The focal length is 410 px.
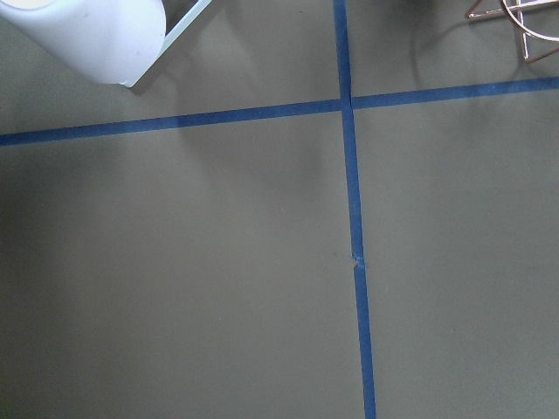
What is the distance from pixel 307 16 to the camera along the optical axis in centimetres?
33.6

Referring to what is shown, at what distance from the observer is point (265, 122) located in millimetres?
347

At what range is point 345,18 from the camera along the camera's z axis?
33.4 cm

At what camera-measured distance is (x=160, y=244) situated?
14.31 inches

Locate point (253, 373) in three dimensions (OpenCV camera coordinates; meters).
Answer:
(-0.024, 0.147, 0.371)

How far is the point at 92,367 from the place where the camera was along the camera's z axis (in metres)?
0.380

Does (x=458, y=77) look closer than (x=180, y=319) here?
Yes

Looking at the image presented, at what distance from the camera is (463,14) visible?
329 mm

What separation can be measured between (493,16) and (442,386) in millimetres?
318

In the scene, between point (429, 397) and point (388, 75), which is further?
point (429, 397)

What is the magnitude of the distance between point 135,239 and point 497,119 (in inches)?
12.86

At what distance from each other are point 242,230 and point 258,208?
0.082 ft

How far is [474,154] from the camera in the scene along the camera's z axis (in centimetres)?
34.0

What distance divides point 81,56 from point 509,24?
0.321 meters

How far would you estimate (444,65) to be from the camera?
1.095ft

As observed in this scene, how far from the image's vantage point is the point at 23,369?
384 mm

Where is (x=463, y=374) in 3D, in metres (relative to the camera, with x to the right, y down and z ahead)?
(0.163, 0.144, 0.360)

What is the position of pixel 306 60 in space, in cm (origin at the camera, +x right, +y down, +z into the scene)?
(2.2, -12.7, 34.0)

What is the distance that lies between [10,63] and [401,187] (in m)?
0.358

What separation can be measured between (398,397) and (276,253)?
0.171 m
